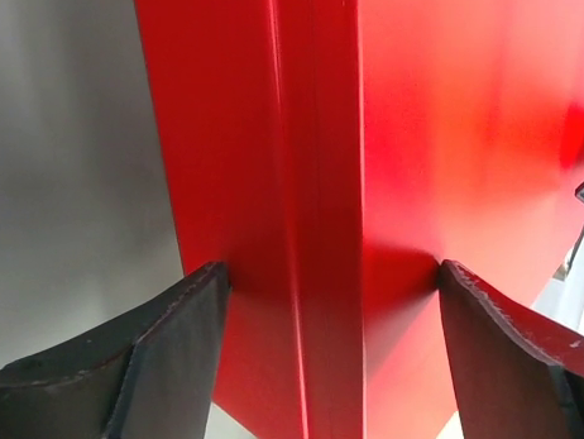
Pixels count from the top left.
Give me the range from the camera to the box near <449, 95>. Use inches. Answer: approx. 4.8 inches
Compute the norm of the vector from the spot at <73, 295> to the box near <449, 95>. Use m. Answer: approx. 0.117 meters
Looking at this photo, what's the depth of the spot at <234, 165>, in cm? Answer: approx. 12.5 centimeters
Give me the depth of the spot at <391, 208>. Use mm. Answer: approx. 114 millimeters
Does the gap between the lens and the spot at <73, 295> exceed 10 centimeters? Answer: yes
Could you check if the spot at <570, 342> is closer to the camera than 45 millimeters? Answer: no
